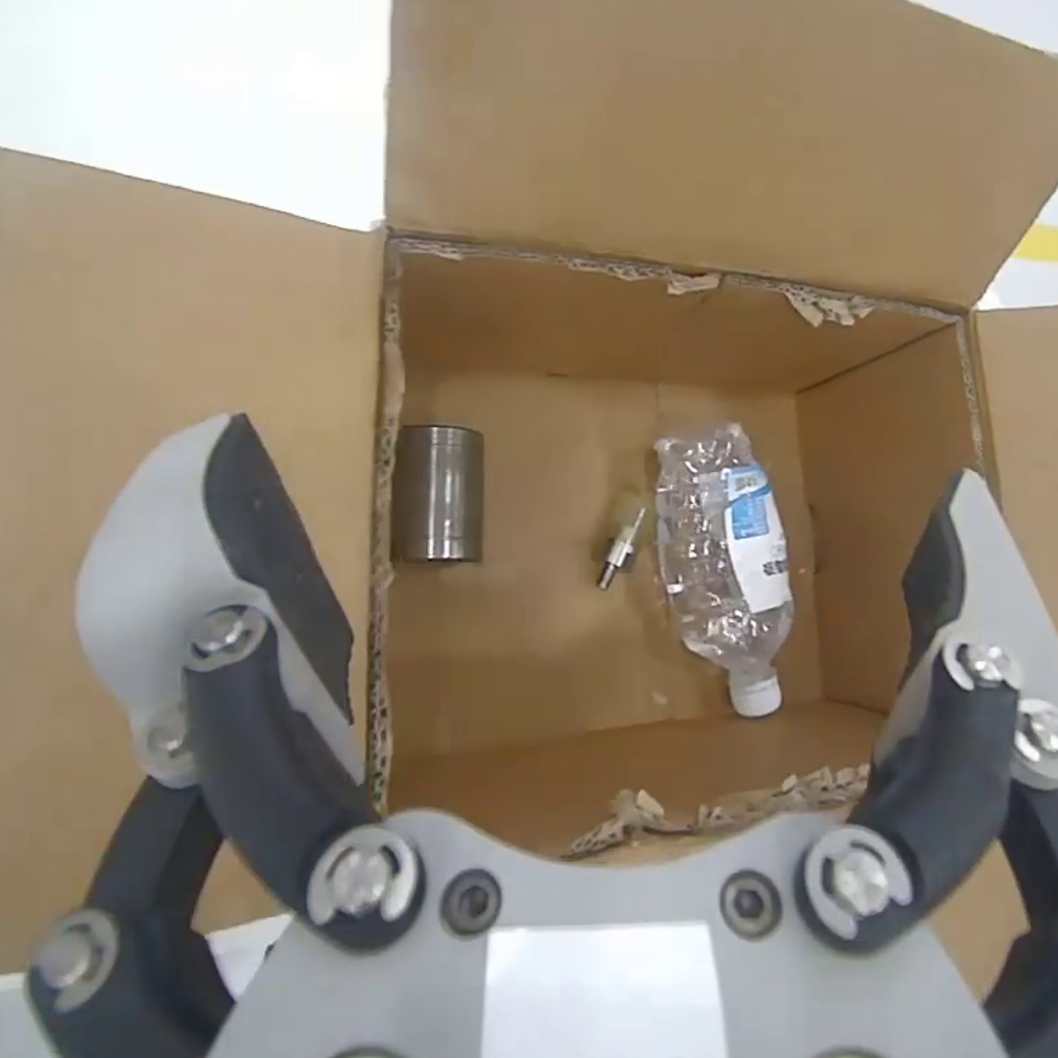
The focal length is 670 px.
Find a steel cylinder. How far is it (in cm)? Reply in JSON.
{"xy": [439, 493], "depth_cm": 35.3}
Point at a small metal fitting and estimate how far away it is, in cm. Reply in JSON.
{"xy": [617, 551], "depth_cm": 40.9}
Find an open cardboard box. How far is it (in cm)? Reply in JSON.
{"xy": [687, 91], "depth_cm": 23.9}
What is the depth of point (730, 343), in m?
0.381
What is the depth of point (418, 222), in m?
0.252
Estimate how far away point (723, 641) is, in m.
0.406
